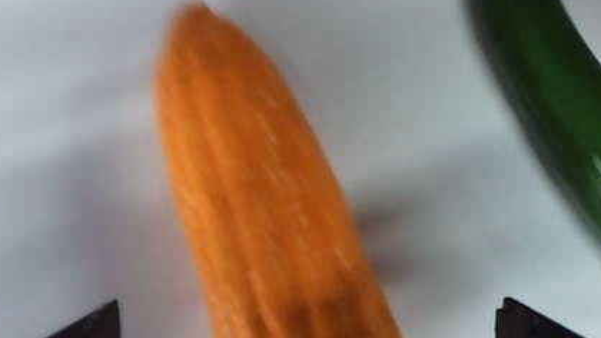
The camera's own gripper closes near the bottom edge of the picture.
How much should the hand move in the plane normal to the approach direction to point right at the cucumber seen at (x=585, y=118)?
Right 7.7 cm / up 2.7 cm

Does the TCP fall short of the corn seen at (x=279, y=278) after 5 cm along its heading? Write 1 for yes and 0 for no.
0

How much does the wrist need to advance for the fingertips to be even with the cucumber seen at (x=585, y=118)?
Around 6.2 cm

